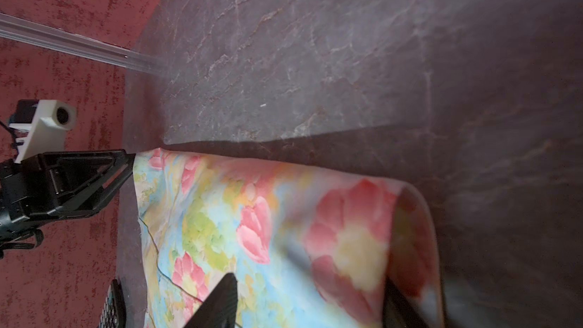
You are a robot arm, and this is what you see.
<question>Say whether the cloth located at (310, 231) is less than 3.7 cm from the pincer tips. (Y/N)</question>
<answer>Y</answer>
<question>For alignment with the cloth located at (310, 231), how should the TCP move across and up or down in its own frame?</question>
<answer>0.3 cm right; 2.0 cm up</answer>
